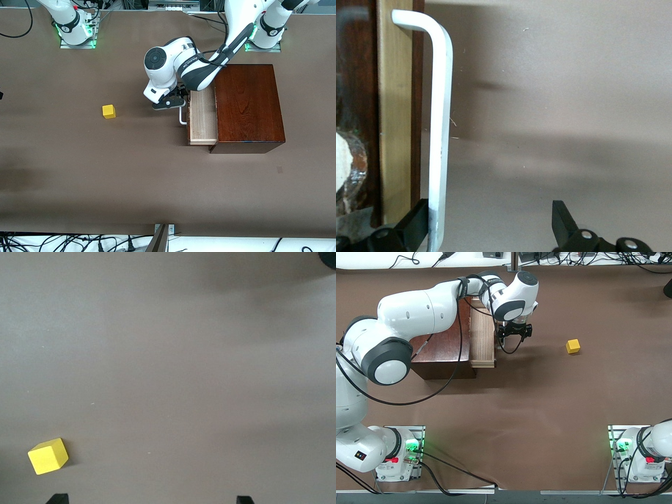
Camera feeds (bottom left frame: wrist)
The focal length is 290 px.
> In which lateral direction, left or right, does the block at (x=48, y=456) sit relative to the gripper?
left
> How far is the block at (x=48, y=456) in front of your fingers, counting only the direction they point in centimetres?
36.5 centimeters
